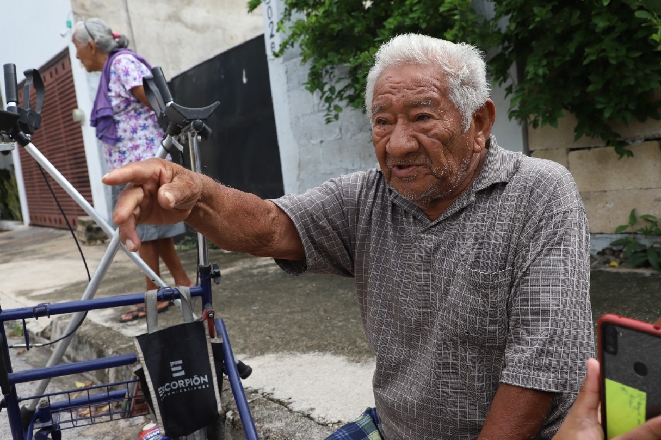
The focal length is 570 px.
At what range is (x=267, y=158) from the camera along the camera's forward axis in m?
5.73

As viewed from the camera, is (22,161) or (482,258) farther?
(22,161)

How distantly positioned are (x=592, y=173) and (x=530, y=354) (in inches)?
113

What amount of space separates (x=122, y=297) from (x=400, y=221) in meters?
1.04

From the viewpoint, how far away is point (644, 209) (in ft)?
11.7

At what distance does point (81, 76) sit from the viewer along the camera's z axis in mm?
7855

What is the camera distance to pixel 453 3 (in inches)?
131

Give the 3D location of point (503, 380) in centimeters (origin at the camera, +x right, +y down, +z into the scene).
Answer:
(38, 35, 125)

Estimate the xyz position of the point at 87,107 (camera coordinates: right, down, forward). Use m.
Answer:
(-3.35, -1.55, 7.88)

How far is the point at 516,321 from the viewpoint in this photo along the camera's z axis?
1298 millimetres

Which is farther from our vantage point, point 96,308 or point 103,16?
point 103,16

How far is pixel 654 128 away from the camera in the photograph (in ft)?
11.3

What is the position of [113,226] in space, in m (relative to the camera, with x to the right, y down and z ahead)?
(-2.34, 0.07, 6.15)

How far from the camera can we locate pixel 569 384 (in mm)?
1221

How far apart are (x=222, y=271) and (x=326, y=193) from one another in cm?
347

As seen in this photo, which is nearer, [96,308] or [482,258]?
[482,258]

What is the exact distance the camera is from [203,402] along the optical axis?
1992 millimetres

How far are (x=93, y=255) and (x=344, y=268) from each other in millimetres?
6309

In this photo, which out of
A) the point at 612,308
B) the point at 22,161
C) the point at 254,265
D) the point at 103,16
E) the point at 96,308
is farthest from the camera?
the point at 22,161

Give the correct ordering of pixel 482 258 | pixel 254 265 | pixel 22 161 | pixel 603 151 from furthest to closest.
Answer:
pixel 22 161
pixel 254 265
pixel 603 151
pixel 482 258

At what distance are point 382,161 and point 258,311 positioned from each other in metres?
2.37

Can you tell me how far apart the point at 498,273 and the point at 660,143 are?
8.83 ft

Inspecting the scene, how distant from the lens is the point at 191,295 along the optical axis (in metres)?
2.11
